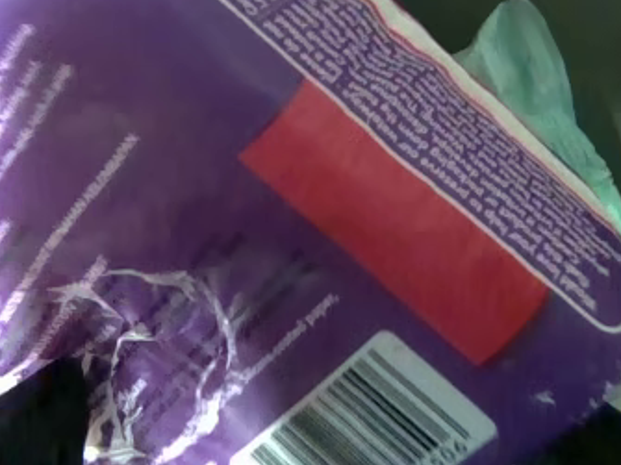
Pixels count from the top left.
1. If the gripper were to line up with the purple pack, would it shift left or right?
With the gripper as reference, the purple pack sits to the left.
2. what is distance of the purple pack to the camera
By my estimate, the purple pack is 2.9 inches from the camera.
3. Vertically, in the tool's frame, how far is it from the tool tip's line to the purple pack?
In the wrist camera image, the vertical offset of the purple pack from the gripper's pointing line is 1.7 inches up.
